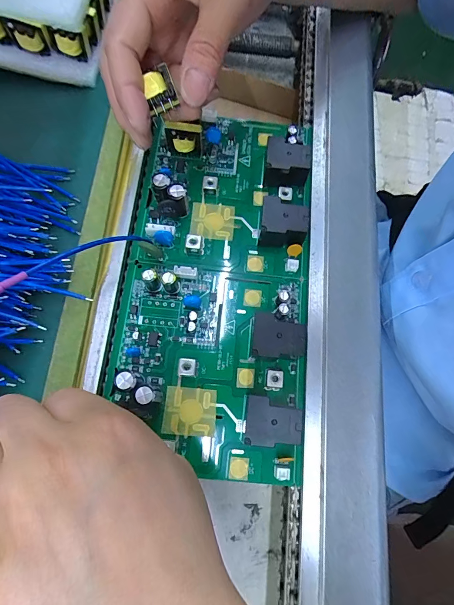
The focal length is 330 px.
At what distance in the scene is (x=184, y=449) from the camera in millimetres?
194

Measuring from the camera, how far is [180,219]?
9.47 inches

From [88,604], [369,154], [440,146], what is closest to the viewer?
[88,604]

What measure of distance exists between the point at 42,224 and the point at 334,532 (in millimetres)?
251

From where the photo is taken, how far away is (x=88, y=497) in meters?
0.104

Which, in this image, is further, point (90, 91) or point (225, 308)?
point (90, 91)

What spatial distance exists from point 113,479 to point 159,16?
0.223 m

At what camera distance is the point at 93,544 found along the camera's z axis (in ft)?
0.320

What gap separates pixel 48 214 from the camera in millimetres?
218

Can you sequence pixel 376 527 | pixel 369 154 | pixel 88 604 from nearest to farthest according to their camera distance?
pixel 88 604 < pixel 376 527 < pixel 369 154

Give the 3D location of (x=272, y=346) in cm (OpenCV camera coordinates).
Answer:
(2.7, 2.6, 19.5)

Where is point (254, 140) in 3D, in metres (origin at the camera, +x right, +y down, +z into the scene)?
(0.022, -0.126, 0.266)

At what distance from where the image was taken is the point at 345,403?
0.195 metres

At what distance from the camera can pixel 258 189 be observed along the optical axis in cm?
25.3

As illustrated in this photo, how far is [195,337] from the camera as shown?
21.5cm

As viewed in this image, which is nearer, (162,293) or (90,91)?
(162,293)

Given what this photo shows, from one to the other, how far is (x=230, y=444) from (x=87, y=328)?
0.110m

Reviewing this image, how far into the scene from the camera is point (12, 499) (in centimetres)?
10.3

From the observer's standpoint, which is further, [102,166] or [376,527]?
[102,166]

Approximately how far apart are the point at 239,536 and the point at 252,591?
0.039 meters

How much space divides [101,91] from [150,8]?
9.8 cm

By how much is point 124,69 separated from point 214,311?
141 millimetres

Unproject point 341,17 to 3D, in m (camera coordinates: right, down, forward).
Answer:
(0.097, -0.239, 0.288)
